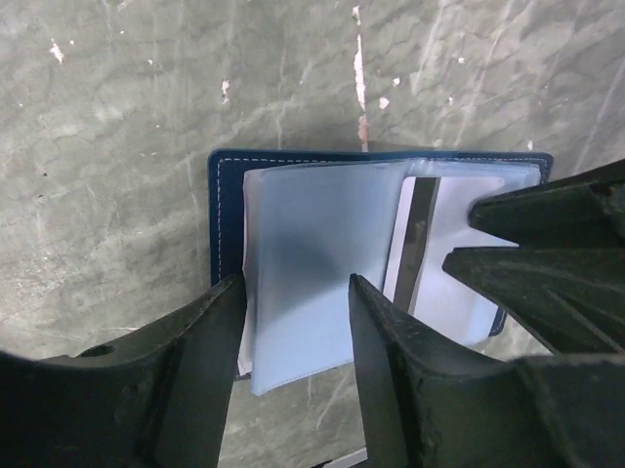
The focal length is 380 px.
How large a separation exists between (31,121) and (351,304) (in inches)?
4.56

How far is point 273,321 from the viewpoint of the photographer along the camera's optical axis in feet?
0.49

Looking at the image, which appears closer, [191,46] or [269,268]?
[191,46]

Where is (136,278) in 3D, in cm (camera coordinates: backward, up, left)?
(-14.0, -1.5, 6.5)

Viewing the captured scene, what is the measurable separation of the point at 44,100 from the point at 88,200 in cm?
3.1

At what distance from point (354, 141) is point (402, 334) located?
3.34 inches

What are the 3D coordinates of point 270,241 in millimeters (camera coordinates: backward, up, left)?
(-135, -2, 14)

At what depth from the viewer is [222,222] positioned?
139 millimetres

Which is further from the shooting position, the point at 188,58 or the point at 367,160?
the point at 367,160

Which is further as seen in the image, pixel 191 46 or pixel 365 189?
pixel 365 189

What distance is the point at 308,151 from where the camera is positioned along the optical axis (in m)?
0.14

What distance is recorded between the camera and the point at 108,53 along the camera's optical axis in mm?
110

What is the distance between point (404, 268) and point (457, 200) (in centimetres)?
3.8

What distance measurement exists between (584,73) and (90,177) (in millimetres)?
207

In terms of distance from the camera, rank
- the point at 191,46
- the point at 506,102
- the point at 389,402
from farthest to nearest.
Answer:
the point at 506,102, the point at 191,46, the point at 389,402

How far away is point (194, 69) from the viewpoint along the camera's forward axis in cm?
11.9

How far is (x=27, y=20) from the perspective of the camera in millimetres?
102

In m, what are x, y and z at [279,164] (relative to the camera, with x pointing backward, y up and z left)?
(-0.139, 0.026, 0.012)

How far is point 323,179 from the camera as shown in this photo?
138mm

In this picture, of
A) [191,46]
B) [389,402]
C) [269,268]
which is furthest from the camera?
[269,268]

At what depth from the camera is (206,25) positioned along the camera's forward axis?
11.5 centimetres

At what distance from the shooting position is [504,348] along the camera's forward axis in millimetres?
235

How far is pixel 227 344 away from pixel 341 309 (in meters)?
0.06
